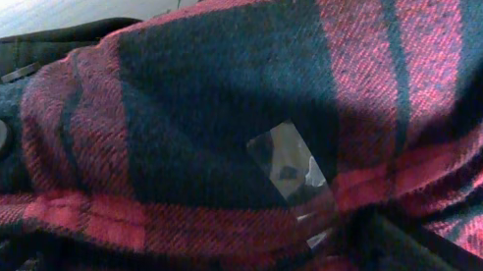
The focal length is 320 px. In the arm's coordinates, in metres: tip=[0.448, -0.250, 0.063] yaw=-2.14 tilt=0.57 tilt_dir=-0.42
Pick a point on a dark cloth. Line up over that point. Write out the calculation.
Dark cloth: at (354, 46)
Going straight down, the gripper lands at: (199, 217)
Gap right in the picture: about 0.035 m
Gap up in the picture: about 0.043 m
Picture right, in the arm's axes = (cos(yaw), sin(yaw)) = (cos(-2.14), sin(-2.14)) = (-0.539, -0.842)
Picture up, in the arm's axes = (-sin(yaw), cos(yaw)) = (0.842, -0.539)
Move = gap right * picture right + gap up * picture up = 0.035 * (-0.539, -0.842) + 0.043 * (0.842, -0.539) = (0.017, -0.053) m
New position = tip + move = (0.448, -0.250) + (0.017, -0.053) = (0.465, -0.303) m
Distance to move = sqrt(0.017^2 + (-0.053)^2) = 0.056 m
Lined up already (within 0.02 m)? 0.056 >= 0.02, so no
